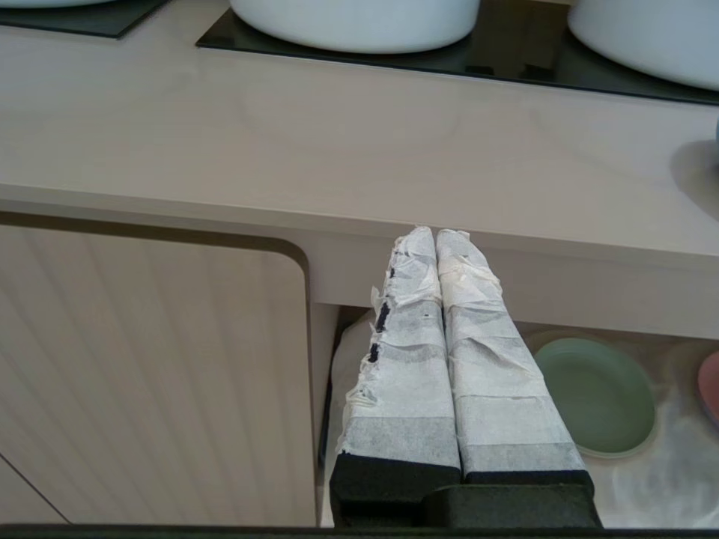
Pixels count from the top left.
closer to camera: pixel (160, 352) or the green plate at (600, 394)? pixel (160, 352)
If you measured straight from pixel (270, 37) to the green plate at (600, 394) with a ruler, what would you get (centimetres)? ~69.9 centimetres
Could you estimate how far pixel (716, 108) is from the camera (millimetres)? ~542 millimetres
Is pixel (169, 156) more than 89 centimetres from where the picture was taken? no
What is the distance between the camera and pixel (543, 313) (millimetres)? ~410 millimetres
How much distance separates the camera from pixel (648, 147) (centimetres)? ~45.8 centimetres
